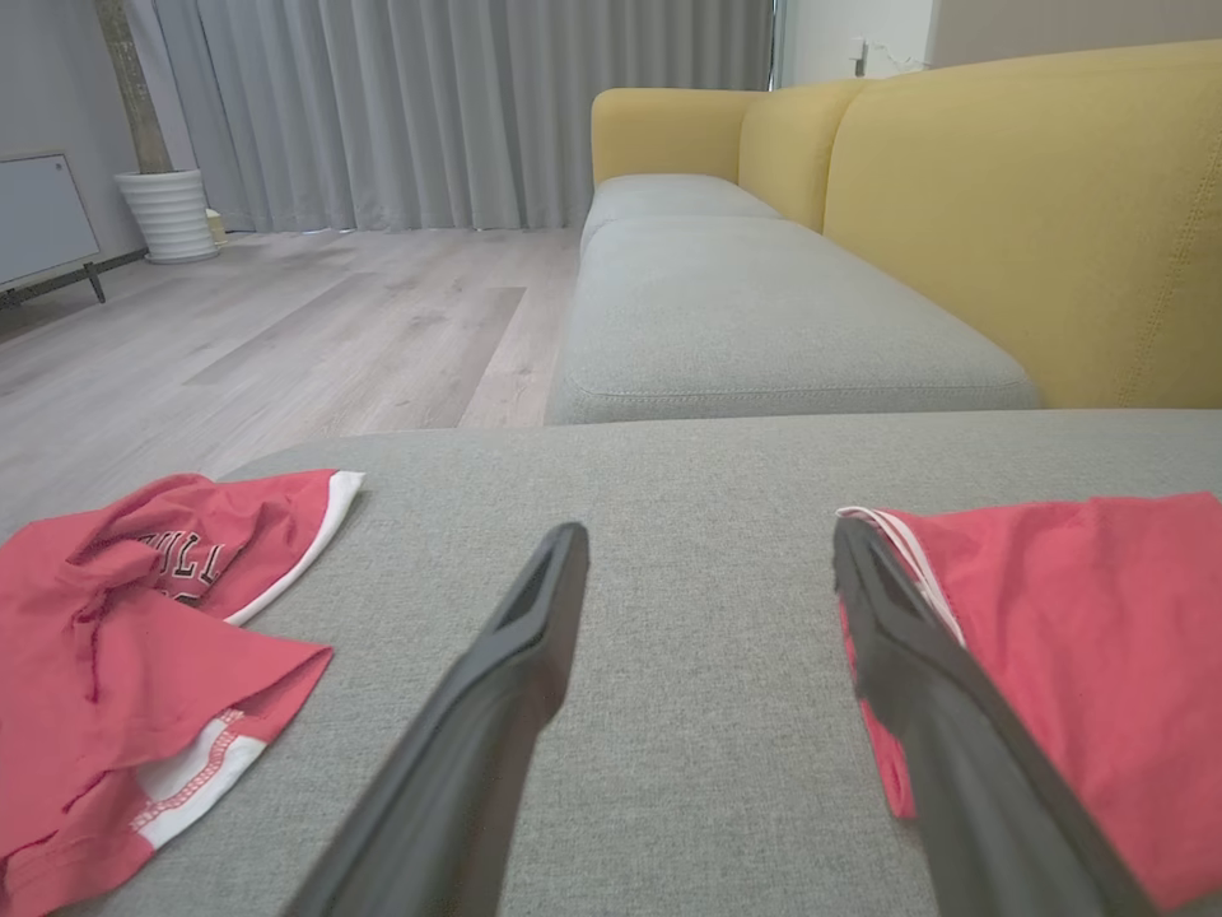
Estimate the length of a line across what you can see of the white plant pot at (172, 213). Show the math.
Actual size ~ 27.6 cm
Opposite edges: (138, 222), (204, 206)
Size in pixels = sqrt((204 - 138)**2 + (222 - 206)**2) = 68 px
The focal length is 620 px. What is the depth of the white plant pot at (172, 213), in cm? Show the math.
Depth = focal length * actual size / size in pixels = 620 * 27.6 / 68 = 251.6 cm
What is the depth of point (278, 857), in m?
0.199
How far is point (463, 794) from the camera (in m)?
0.062
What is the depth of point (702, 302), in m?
0.804
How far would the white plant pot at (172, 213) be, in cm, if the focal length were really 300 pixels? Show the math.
Depth = focal length * actual size / size in pixels = 300 * 27.6 / 68 = 121.8 cm
